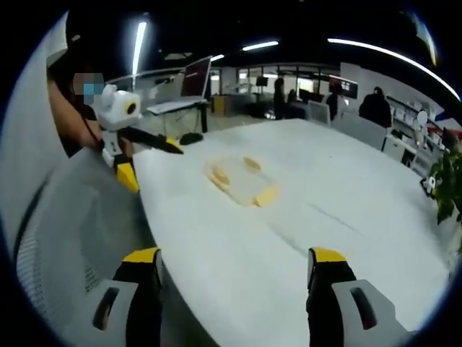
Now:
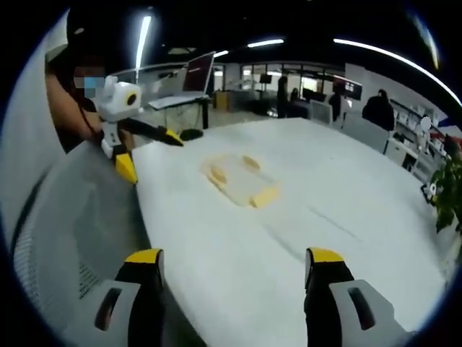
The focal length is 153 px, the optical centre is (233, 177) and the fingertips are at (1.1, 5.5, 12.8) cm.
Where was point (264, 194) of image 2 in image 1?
[265, 193]
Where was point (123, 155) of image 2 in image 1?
[124, 164]
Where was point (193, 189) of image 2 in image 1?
[195, 191]
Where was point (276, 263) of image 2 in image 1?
[280, 259]
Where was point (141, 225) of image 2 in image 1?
[147, 231]
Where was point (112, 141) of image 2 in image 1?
[113, 150]
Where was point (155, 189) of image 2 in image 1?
[157, 194]
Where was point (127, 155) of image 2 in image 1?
[128, 164]
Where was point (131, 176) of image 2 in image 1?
[133, 185]
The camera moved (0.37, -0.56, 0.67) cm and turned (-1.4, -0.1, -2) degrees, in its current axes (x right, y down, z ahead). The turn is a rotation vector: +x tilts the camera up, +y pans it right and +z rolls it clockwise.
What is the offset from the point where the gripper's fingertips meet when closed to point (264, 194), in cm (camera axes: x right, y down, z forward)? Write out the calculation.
In image 1: (265, 193)
Lens distortion: small
Without the rotation = (265, 193) rotated by (1.4, 0.1, 2) degrees = (265, 190)
Disparity in y = 190 - 194 = -4 px, too small to triangulate
Depth by eye: about 30.5 cm
Right of the camera: about 6.4 cm
Down from the camera: about 3.4 cm
From the fingertips = (right, down, depth) - fingertips = (6.4, 3.4, 30.5) - (1.1, 5.5, 12.8) = (5.3, -2.1, 17.7) cm
Between the fingers? no
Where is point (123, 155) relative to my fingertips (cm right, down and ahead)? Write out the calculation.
In image 1: (124, 164)
Lens distortion: too large to triangulate
Depth by eye: about 18.3 cm
Right of the camera: about -16.3 cm
Down from the camera: about -3.3 cm
From the fingertips = (right, down, depth) - fingertips = (-16.3, -3.3, 18.3) - (1.1, 5.5, 12.8) = (-17.4, -8.8, 5.5) cm
Between the fingers? no
